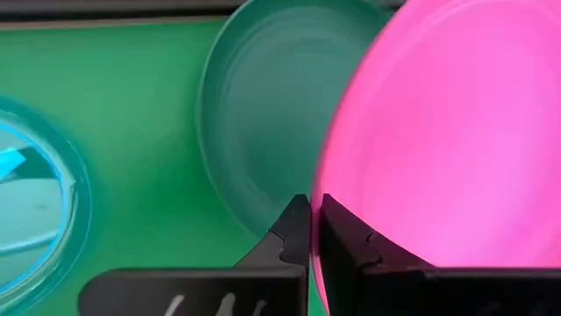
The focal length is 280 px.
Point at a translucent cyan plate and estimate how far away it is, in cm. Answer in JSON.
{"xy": [44, 179], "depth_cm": 19.3}
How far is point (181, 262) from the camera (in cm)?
23.2
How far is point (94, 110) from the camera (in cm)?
20.6
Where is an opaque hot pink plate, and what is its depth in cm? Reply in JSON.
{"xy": [441, 162], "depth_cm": 14.4}
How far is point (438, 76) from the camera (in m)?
0.131
